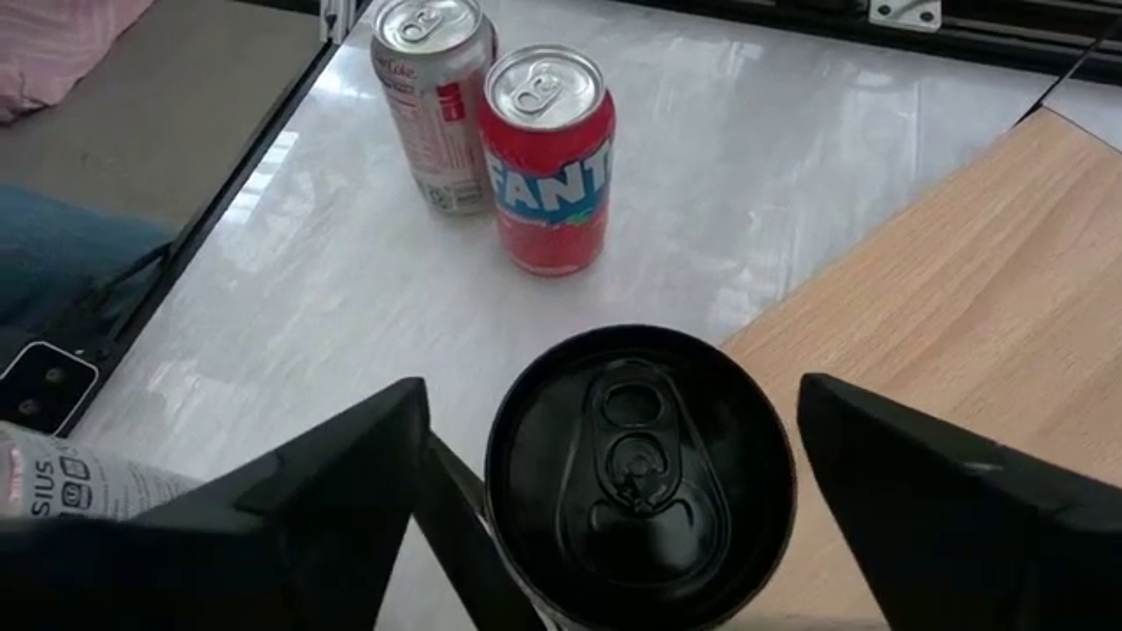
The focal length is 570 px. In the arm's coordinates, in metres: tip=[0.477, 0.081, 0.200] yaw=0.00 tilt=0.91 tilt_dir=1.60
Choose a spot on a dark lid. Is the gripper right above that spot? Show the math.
Dark lid: at (640, 472)
Where the gripper would land: (611, 408)
Gap right in the image ≈ 0.005 m
Gap up in the image ≈ -0.012 m
Image right, in the arm's axes = (cos(yaw), sin(yaw)) = (cos(0.00), sin(0.00)) = (1.000, 0.000)
Image up, in the arm's axes = (-sin(yaw), cos(yaw)) = (0.000, 1.000)
Move = gap right × image right + gap up × image up = 0.005 × (1.000, 0.000) + (-0.012) × (0.000, 1.000) = (0.005, -0.012) m
Goal = tip + move = (0.477, 0.081) + (0.005, -0.012) = (0.482, 0.069) m
Distance to move = √(0.005² + (-0.012)²) = 0.013 m
Lined up (within 0.02 m)? 0.013 < 0.02, so yes
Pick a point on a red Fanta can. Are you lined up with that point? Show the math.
Red Fanta can: at (547, 116)
Where the gripper would land: (611, 408)
Gap right in the image ≈ -0.017 m
Gap up in the image ≈ 0.159 m
Image right, in the arm's axes = (cos(yaw), sin(yaw)) = (cos(0.00), sin(0.00)) = (1.000, 0.000)
Image up, in the arm's axes = (-sin(yaw), cos(yaw)) = (0.000, 1.000)
Move = gap right × image right + gap up × image up = -0.017 × (1.000, 0.000) + 0.159 × (0.000, 1.000) = (-0.017, 0.159) m
Goal = tip + move = (0.477, 0.081) + (-0.017, 0.159) = (0.460, 0.240) m
Distance to move = √((-0.017)² + 0.159²) = 0.160 m
Lined up (within 0.02 m)? 0.160 ≥ 0.02, so no
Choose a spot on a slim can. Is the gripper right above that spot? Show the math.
Slim can: at (60, 479)
Where the gripper would land: (611, 408)
Gap right in the image ≈ -0.159 m
Gap up in the image ≈ 0.002 m
Image right, in the arm's axes = (cos(yaw), sin(yaw)) = (cos(0.00), sin(0.00)) = (1.000, 0.000)
Image up, in the arm's axes = (-sin(yaw), cos(yaw)) = (0.000, 1.000)
Move = gap right × image right + gap up × image up = -0.159 × (1.000, 0.000) + 0.002 × (0.000, 1.000) = (-0.159, 0.002) m
Goal = tip + move = (0.477, 0.081) + (-0.159, 0.002) = (0.318, 0.083) m
Distance to move = √((-0.159)² + 0.002²) = 0.159 m
Lined up (within 0.02 m)? 0.159 ≥ 0.02, so no
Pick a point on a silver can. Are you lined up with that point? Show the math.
Silver can: at (433, 44)
Where the gripper would land: (611, 408)
Gap right in the image ≈ -0.072 m
Gap up in the image ≈ 0.205 m
Image right, in the arm's axes = (cos(yaw), sin(yaw)) = (cos(0.00), sin(0.00)) = (1.000, 0.000)
Image up, in the arm's axes = (-sin(yaw), cos(yaw)) = (0.000, 1.000)
Move = gap right × image right + gap up × image up = -0.072 × (1.000, 0.000) + 0.205 × (0.000, 1.000) = (-0.072, 0.205) m
Goal = tip + move = (0.477, 0.081) + (-0.072, 0.205) = (0.405, 0.286) m
Distance to move = √((-0.072)² + 0.205²) = 0.217 m
Lined up (within 0.02 m)? 0.217 ≥ 0.02, so no
